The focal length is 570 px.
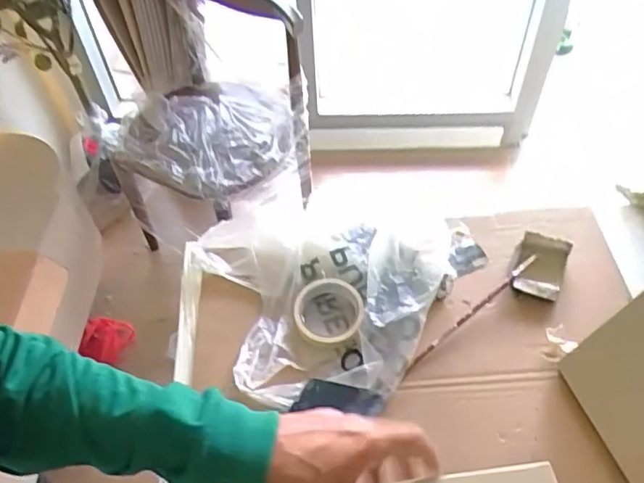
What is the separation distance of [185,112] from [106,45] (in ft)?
1.50

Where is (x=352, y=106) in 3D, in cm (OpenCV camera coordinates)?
(11.2, -49.0, 209.4)

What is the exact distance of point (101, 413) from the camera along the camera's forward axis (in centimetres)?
41.6

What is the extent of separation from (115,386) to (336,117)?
1.70 m

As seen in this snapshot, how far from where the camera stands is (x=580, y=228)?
91.1cm

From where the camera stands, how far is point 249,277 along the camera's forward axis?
0.84 metres

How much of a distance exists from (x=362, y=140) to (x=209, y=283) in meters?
1.39

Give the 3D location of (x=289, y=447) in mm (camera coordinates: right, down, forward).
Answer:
(-24, 151, 422)

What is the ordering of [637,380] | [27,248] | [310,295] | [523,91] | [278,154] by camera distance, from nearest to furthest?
[637,380], [310,295], [27,248], [278,154], [523,91]

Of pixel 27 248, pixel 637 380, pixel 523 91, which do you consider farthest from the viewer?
pixel 523 91

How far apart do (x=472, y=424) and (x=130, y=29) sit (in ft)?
4.39

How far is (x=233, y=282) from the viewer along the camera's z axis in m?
0.85

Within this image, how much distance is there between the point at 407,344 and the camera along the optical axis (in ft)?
2.47

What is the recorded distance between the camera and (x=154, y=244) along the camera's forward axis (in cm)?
175.6

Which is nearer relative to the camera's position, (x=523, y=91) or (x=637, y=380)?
(x=637, y=380)

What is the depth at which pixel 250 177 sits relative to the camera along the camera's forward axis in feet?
4.68

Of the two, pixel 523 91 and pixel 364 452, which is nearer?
pixel 364 452

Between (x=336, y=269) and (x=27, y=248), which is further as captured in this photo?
(x=27, y=248)

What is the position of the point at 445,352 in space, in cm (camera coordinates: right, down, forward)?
(16.6, 14.9, 77.1)

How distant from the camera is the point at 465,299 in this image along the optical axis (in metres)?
0.81

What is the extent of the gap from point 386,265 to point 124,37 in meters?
1.15

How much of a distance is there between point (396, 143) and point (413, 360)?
1.53 meters

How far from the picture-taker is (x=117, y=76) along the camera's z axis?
6.478 ft
